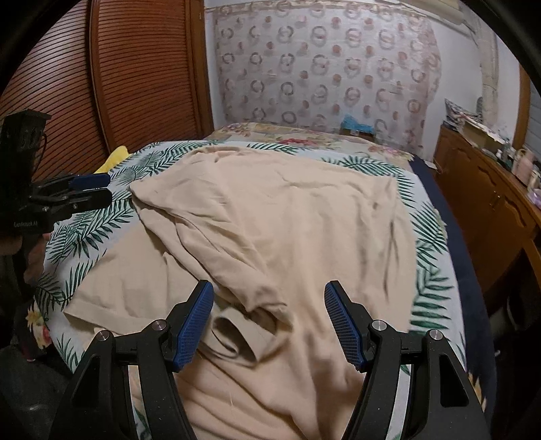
- How far do you reckon the peach cotton garment at [277, 217] is from the point at [378, 95]? Round it. Use a full sentence.
- The straight-line distance between the peach cotton garment at [277, 217] and the point at [378, 95] is 196 centimeters.
- How much distance separates the camera from the peach cotton garment at [277, 217]? Round it. Use a full sentence.
- By my estimate, the peach cotton garment at [277, 217] is 24 centimeters from the camera.
- checking depth order, the point at [132, 263] or the point at [378, 95] nearer the camera? Use a full sentence.
- Of the point at [378, 95] and the point at [132, 263], the one nearer the lens is the point at [132, 263].
